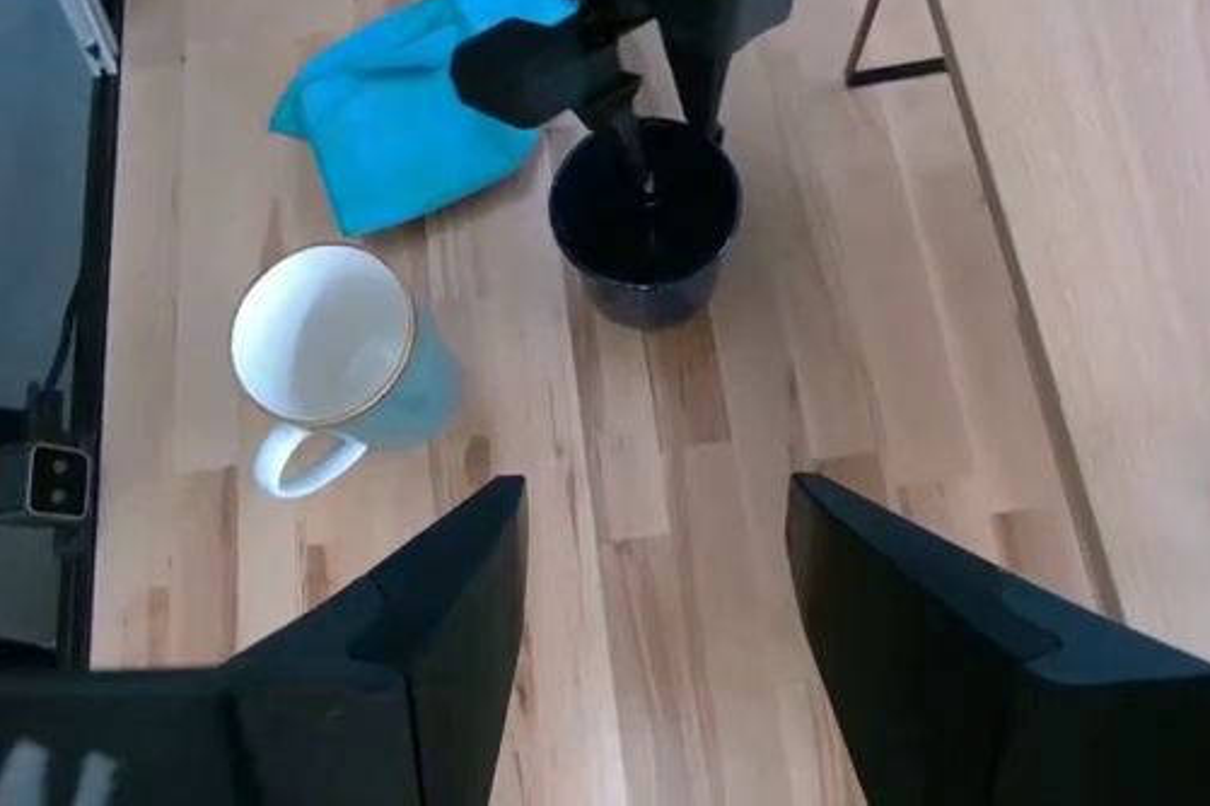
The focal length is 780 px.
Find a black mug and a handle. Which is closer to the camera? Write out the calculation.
Black mug: pixel (643, 240), depth ≈ 43.6 cm
Handle: pixel (283, 435), depth ≈ 39.4 cm
Depths: 39.4 < 43.6
Answer: handle
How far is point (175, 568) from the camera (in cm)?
48.4
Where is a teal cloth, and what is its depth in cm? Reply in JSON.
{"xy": [409, 145], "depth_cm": 53.0}
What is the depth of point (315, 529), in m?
0.482
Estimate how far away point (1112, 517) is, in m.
0.298
